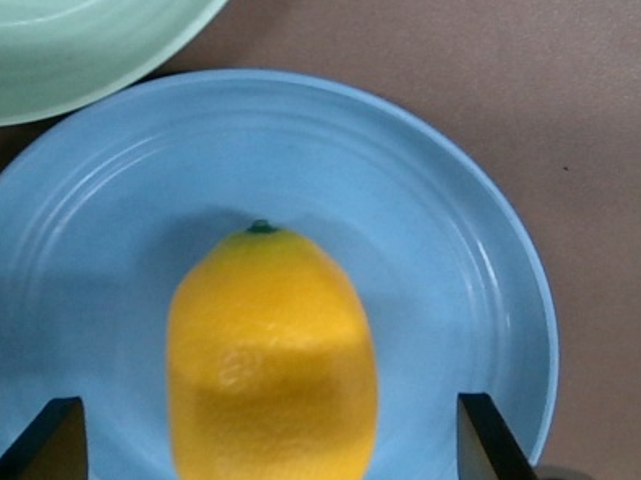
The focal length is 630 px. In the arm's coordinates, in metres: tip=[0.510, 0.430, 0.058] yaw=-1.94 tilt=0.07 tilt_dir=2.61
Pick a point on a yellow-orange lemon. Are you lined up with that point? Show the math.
Yellow-orange lemon: pixel (272, 378)
Going straight down, the gripper lands at: (271, 405)
Gap right in the picture ~ 0.001 m
Gap up in the picture ~ 0.009 m
Picture right, in the arm's axes = (cos(yaw), sin(yaw)) = (cos(-1.94), sin(-1.94)) = (-0.361, -0.933)
Picture up, in the arm's axes = (-sin(yaw), cos(yaw)) = (0.933, -0.361)
Move = gap right * picture right + gap up * picture up = 0.001 * (-0.361, -0.933) + 0.009 * (0.933, -0.361) = (0.008, -0.004) m
Target = tip + move = (0.510, 0.430) + (0.008, -0.004) = (0.518, 0.426) m
Length of the move = sqrt(0.008**2 + (-0.004)**2) = 0.009 m
Lined up (within 0.02 m)? 0.009 < 0.02, so yes
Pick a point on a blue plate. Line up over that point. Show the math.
Blue plate: pixel (440, 223)
Going straight down, the gripper lands at: (271, 405)
Gap right in the picture ~ 0.053 m
Gap up in the picture ~ 0.035 m
Picture right, in the arm's axes = (cos(yaw), sin(yaw)) = (cos(-1.94), sin(-1.94)) = (-0.361, -0.933)
Picture up, in the arm's axes = (-sin(yaw), cos(yaw)) = (0.933, -0.361)
Move = gap right * picture right + gap up * picture up = 0.053 * (-0.361, -0.933) + 0.035 * (0.933, -0.361) = (0.014, -0.062) m
Target = tip + move = (0.510, 0.430) + (0.014, -0.062) = (0.524, 0.368) m
Length of the move = sqrt(0.014**2 + (-0.062)**2) = 0.064 m
Already lined up (within 0.02 m)? 0.064 >= 0.02, so no
